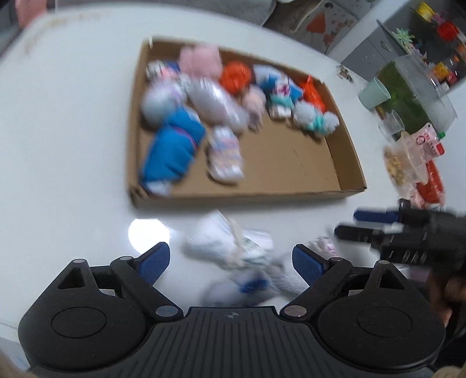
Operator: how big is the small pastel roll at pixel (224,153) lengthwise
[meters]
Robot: 0.063 meters
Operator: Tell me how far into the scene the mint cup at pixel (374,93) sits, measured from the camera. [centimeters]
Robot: 39.9 centimeters
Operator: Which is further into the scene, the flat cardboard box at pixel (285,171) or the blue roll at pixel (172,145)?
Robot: the flat cardboard box
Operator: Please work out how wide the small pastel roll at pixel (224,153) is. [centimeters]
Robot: 3.7 centimeters
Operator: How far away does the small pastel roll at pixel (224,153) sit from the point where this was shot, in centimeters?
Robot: 22.2 centimeters
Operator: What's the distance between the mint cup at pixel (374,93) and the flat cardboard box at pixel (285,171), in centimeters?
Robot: 38.7 centimeters
